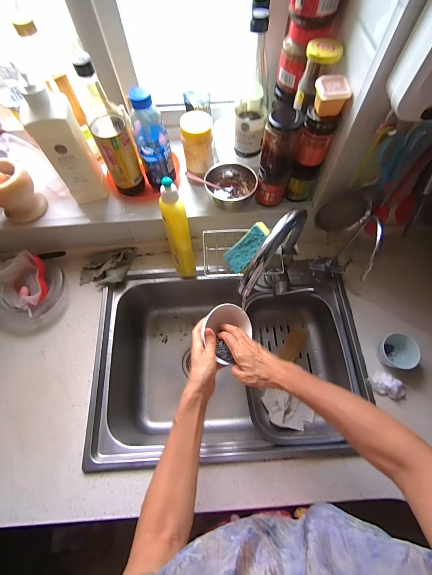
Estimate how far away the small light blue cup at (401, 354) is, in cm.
60.0
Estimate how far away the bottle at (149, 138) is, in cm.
59.8
